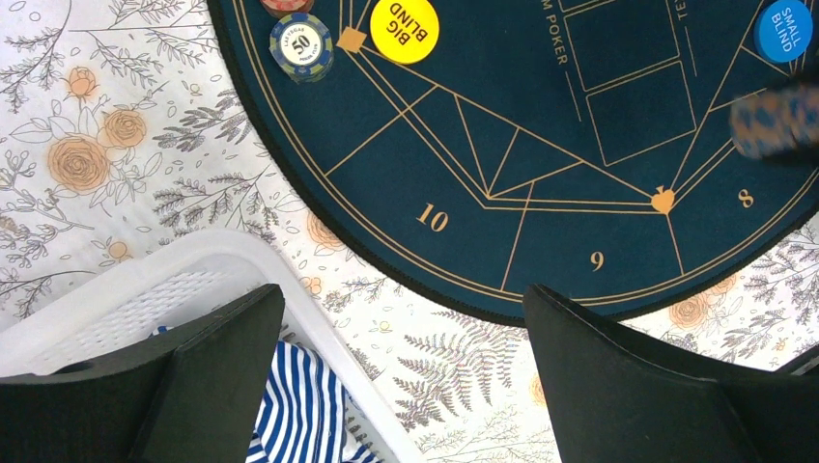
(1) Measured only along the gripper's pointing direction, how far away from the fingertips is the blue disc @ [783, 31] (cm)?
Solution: ~27.0 centimeters
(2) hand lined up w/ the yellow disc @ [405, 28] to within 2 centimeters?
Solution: Yes
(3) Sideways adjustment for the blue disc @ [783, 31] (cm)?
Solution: Right: 31.1 centimeters
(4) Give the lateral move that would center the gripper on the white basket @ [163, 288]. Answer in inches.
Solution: Left: 5.5 inches
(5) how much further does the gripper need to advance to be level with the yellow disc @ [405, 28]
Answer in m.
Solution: ~0.228 meters
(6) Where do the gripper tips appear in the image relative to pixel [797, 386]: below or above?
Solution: Above
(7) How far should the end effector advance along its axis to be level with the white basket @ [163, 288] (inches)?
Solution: ~1.8 inches
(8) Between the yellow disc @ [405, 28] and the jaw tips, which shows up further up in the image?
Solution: The yellow disc @ [405, 28]
